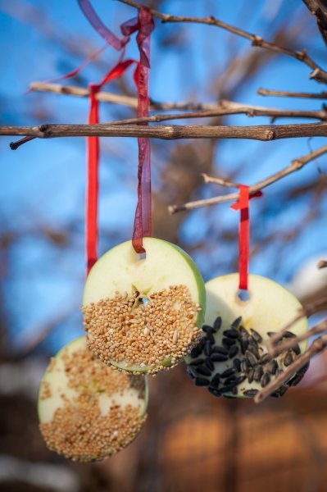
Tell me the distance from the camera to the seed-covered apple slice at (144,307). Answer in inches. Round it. 19
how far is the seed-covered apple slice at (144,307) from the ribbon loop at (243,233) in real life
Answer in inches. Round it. 4
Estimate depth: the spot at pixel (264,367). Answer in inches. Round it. 21
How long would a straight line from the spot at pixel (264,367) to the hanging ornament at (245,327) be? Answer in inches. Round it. 1
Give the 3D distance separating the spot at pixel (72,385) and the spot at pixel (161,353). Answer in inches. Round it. 4
